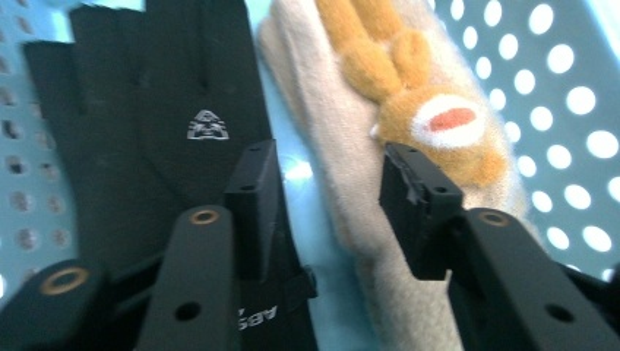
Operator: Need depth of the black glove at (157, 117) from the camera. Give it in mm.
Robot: 126 mm.
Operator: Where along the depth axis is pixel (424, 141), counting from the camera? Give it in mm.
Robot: 104 mm.
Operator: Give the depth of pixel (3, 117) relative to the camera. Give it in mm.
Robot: 128 mm.
